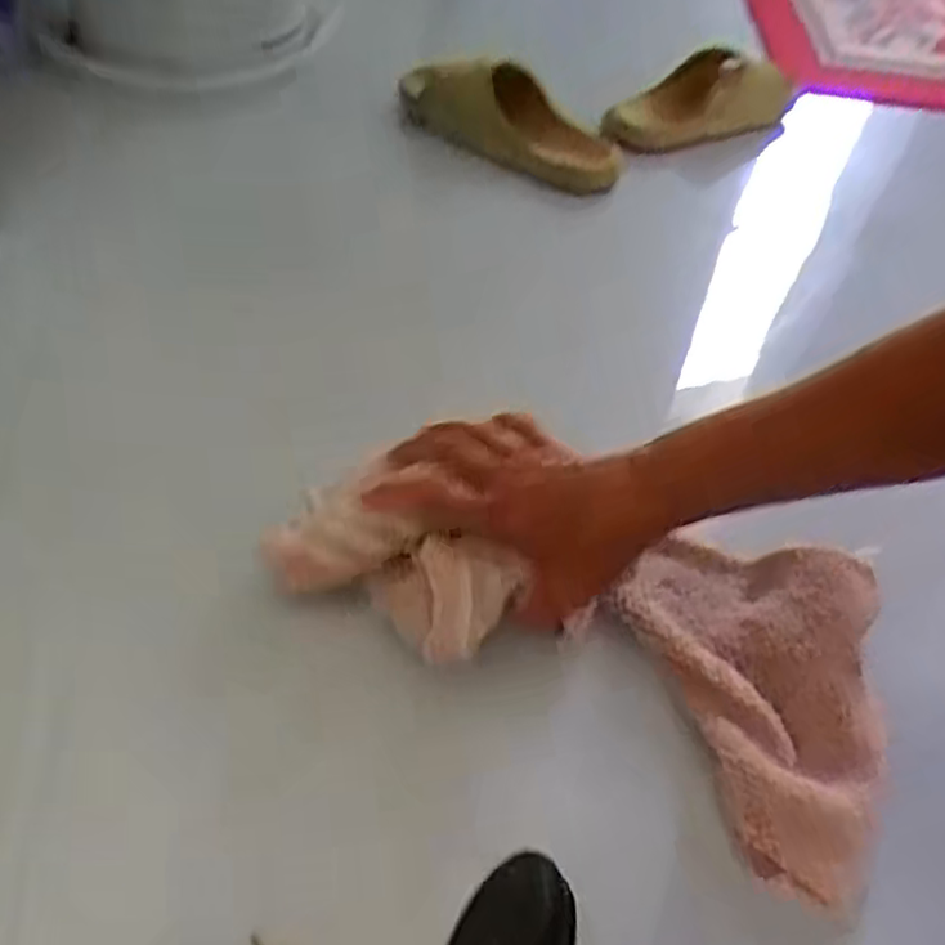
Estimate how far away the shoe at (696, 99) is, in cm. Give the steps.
Edges: (599, 128), (790, 81)
Actual size across the view: about 23.7 cm
Size in the image = sqrt((790 - 599)^2 + (128 - 81)^2) = 197 px
Focal length: about 880 px
Distance from the camera = focal length * actual size / size in the image = 880 * 23.7 / 197 = 105.9 cm
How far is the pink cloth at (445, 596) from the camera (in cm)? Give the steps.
Edges: (269, 531), (855, 890)
Actual size across the view: about 41.8 cm
Size in the image = sqrt((855 - 269)^2 + (890 - 531)^2) = 687 px
Distance from the camera = focal length * actual size / size in the image = 880 * 41.8 / 687 = 53.5 cm
